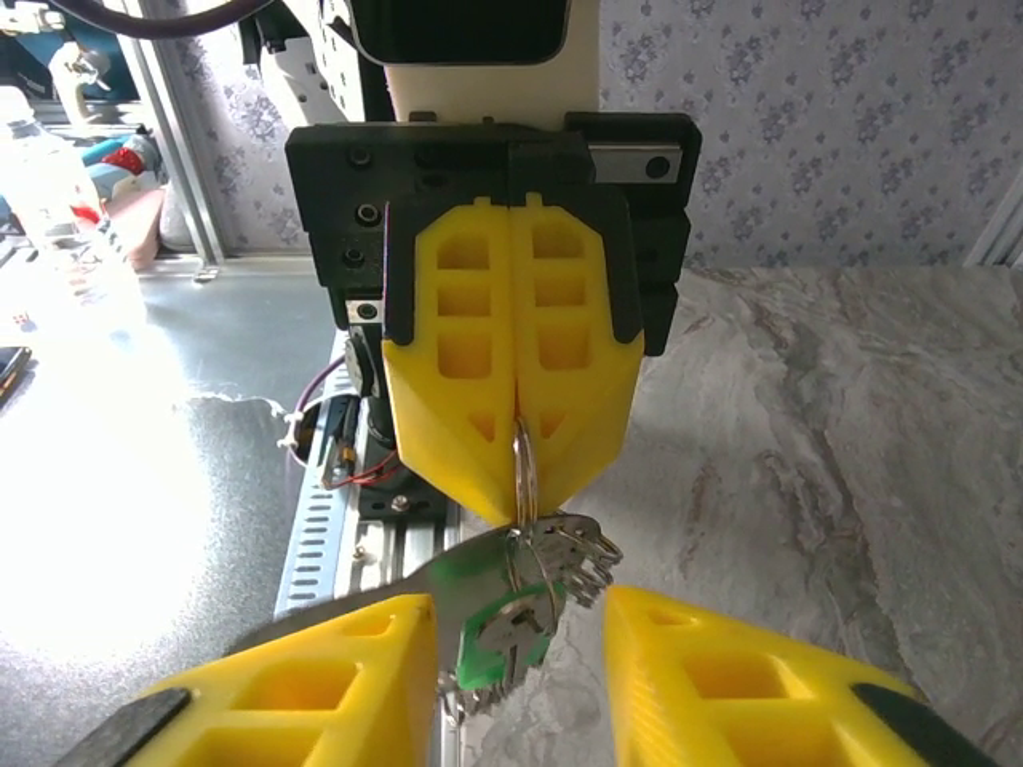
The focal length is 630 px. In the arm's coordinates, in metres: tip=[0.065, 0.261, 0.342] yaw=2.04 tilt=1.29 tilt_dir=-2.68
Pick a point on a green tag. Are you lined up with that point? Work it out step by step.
Green tag: pixel (488, 639)
Going straight down, the gripper lands: below the image
Offset right in the image ≈ -0.004 m
Offset up in the image ≈ 0.009 m
Image right, in the arm's axes = (cos(yaw), sin(yaw)) = (cos(2.04), sin(2.04)) = (-0.452, 0.892)
Image up, in the arm's axes = (-sin(yaw), cos(yaw)) = (-0.892, -0.452)
Move = offset right · image right + offset up · image up = -0.004 · (-0.452, 0.892) + 0.009 · (-0.892, -0.452) = (-0.006, -0.008) m
New position = tip + move = (0.065, 0.261) + (-0.006, -0.008) = (0.059, 0.253) m
Distance to move = √((-0.006)² + (-0.008)²) = 0.010 m
Lined up (within 0.02 m)? 0.010 < 0.02, so yes
